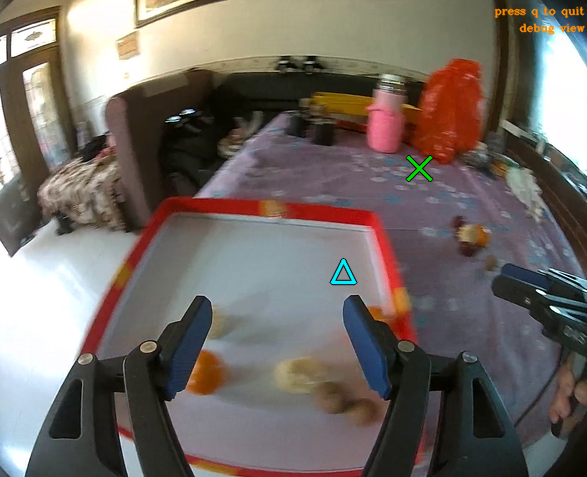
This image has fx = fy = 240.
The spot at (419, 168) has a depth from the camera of 45.1 centimetres.
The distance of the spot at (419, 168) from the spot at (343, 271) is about 36.3 centimetres.
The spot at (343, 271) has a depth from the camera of 23.7 centimetres.
